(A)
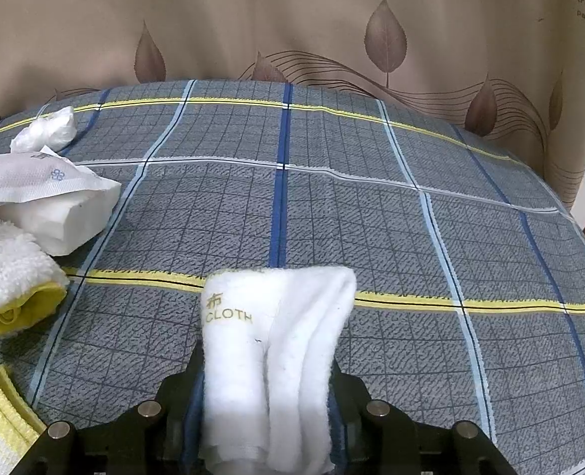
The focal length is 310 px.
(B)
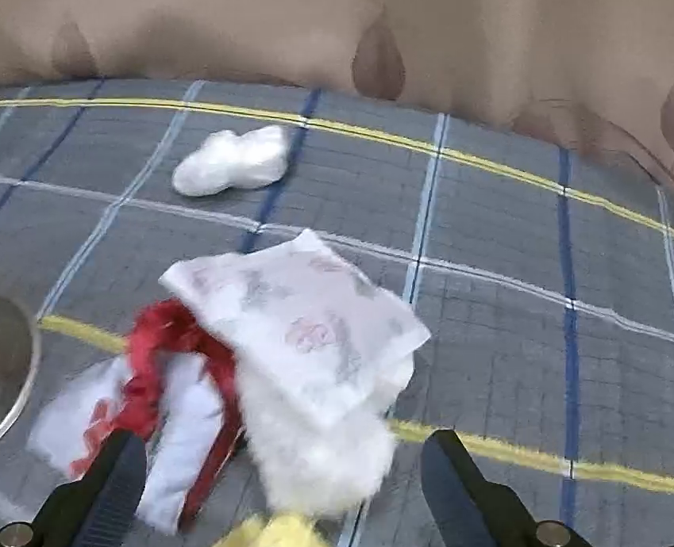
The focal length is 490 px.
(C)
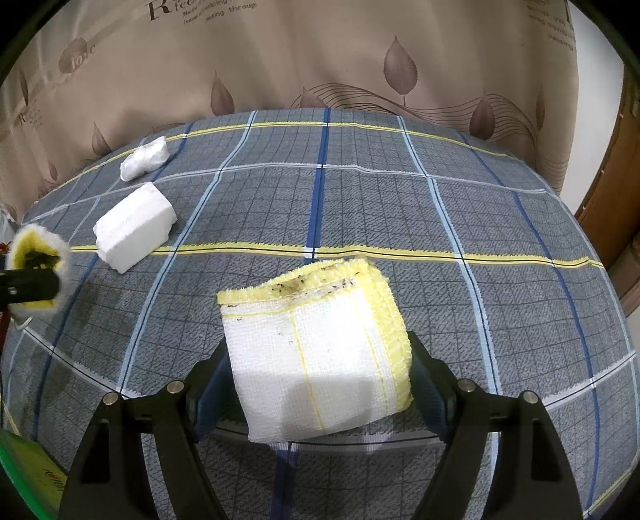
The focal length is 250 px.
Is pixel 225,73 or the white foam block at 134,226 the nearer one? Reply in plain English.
The white foam block at 134,226 is nearer.
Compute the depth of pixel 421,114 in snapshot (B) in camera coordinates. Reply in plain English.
Roughly 36.9 centimeters.
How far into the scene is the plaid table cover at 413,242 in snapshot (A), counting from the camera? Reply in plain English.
Around 17.9 centimeters.
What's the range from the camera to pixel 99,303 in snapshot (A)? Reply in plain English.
Approximately 12.6 centimeters.
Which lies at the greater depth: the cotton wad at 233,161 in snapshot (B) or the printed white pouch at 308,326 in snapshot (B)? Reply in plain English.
The cotton wad is further away.
